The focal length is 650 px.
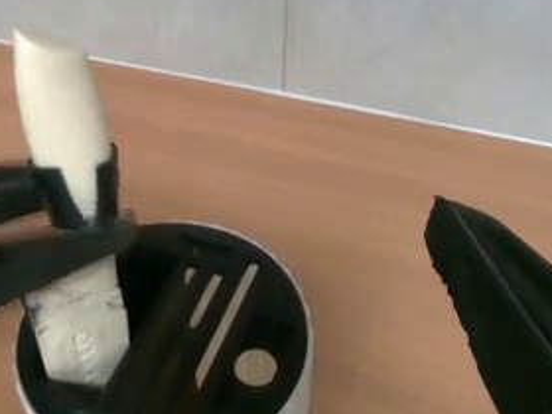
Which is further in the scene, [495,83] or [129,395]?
[495,83]

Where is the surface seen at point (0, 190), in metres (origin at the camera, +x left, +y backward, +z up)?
(0.110, -0.242, 0.007)

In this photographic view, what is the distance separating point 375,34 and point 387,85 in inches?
2.50

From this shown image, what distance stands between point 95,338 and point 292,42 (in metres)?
0.557

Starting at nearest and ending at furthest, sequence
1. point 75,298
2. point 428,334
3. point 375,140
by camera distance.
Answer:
1. point 75,298
2. point 428,334
3. point 375,140

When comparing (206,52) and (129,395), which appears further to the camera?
(206,52)

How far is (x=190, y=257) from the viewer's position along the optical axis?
12.85 inches

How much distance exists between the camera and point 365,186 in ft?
2.274

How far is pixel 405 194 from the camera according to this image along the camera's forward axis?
0.682 metres

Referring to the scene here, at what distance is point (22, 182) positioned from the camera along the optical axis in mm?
243

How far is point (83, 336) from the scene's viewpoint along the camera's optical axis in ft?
0.910

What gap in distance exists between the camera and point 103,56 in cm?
87.9

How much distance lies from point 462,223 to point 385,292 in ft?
1.603

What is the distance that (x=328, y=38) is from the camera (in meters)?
0.750

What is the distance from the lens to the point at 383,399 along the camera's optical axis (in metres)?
0.514

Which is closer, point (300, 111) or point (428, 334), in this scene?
point (428, 334)

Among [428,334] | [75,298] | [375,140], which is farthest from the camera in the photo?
[375,140]

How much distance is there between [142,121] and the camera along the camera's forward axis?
783mm

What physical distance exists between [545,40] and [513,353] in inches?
25.08

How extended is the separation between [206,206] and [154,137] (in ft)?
0.456

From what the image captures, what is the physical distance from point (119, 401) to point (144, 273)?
0.265 ft

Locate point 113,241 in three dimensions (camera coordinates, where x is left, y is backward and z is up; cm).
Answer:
(6.4, -24.8, -1.3)

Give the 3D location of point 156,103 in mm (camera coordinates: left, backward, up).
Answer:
(153, -810, 132)
